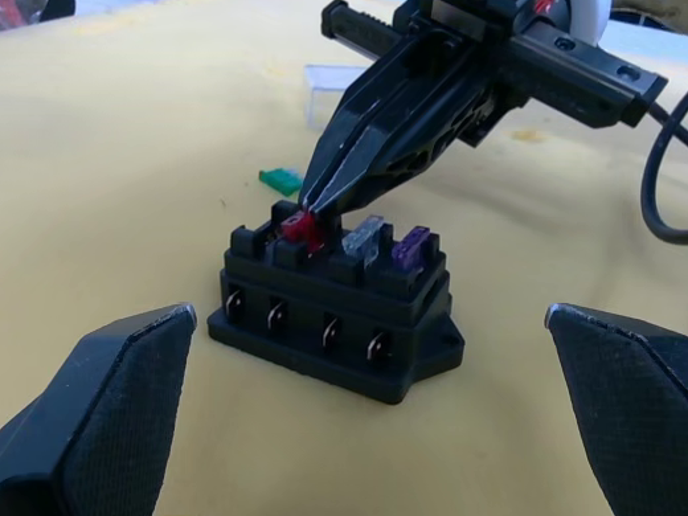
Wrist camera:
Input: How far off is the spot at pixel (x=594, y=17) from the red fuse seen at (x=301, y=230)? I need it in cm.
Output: 13.4 centimetres
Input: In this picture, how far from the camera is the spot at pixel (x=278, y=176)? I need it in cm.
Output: 23.3 centimetres
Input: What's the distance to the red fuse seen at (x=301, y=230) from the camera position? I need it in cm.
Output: 15.3 centimetres
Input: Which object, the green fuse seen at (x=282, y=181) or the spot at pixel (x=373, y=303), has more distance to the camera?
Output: The green fuse seen at (x=282, y=181)
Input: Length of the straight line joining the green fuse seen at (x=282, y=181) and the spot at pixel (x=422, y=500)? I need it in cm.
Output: 14.7 centimetres
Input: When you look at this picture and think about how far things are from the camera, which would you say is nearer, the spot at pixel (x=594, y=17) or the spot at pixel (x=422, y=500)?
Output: The spot at pixel (x=422, y=500)
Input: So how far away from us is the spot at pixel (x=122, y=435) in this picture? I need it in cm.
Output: 6.8 centimetres
